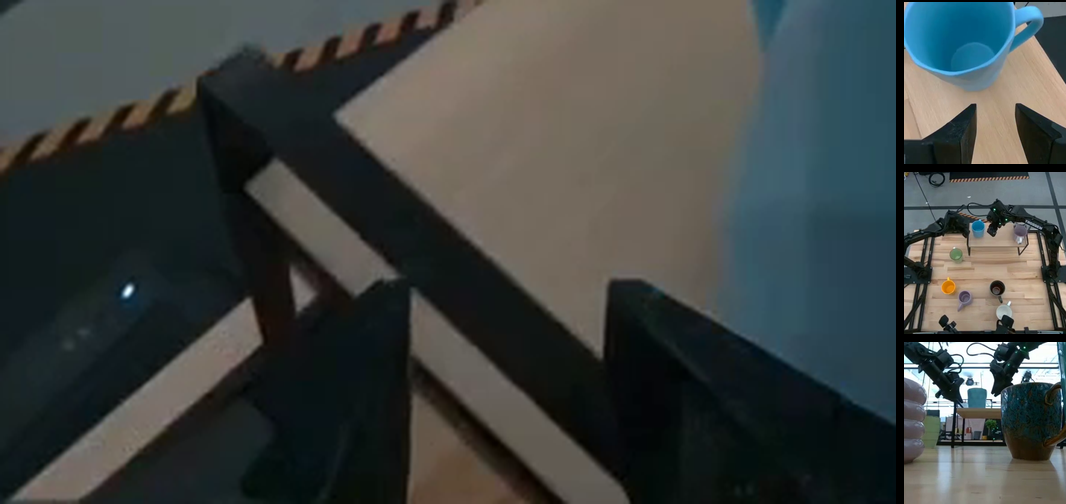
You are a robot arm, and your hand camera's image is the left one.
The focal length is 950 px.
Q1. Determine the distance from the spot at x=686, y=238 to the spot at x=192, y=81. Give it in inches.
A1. about 51.0 in

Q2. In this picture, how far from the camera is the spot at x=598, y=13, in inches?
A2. about 7.6 in

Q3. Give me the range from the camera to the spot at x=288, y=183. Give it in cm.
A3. about 16.4 cm

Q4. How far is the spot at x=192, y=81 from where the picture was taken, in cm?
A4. about 136.9 cm

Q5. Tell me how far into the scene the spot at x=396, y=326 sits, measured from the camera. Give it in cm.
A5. about 9.3 cm

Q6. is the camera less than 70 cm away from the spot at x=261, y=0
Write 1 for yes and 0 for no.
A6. 0

